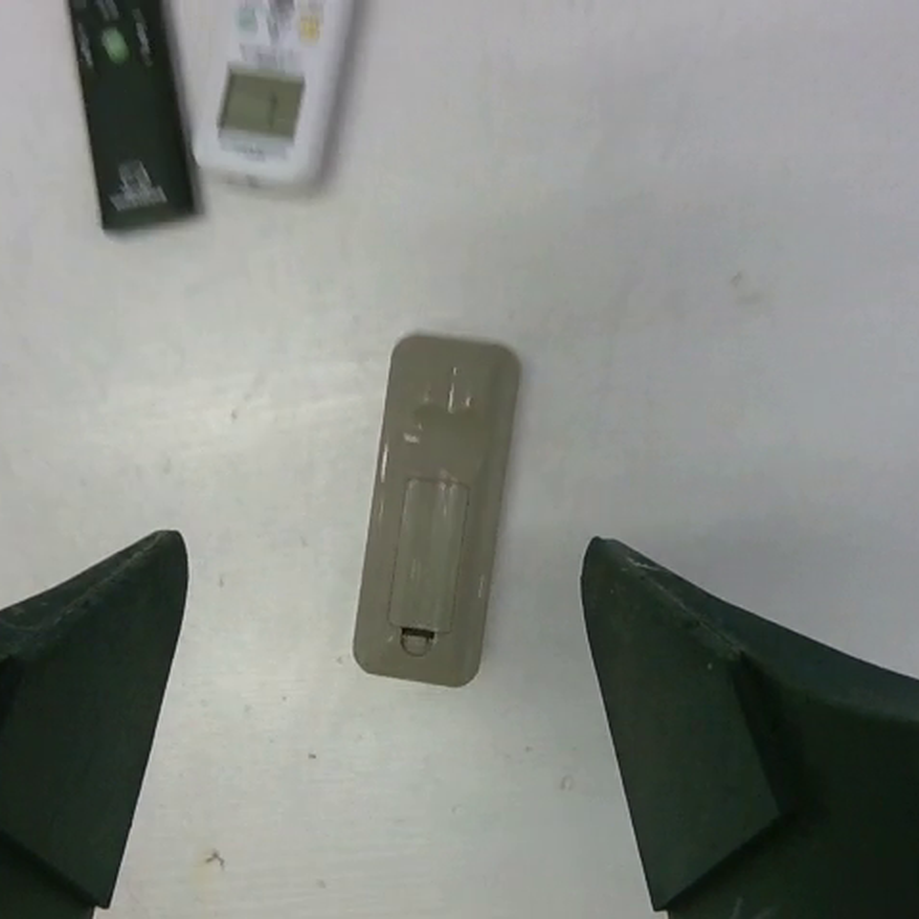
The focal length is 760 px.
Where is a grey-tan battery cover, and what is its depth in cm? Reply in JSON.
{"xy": [452, 387], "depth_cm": 28.4}
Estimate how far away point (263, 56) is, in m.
0.280
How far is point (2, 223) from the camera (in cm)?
31.4
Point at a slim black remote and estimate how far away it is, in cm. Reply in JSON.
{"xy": [134, 115], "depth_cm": 29.3}
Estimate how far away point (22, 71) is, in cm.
31.2
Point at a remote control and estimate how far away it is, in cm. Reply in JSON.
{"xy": [267, 123], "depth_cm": 28.1}
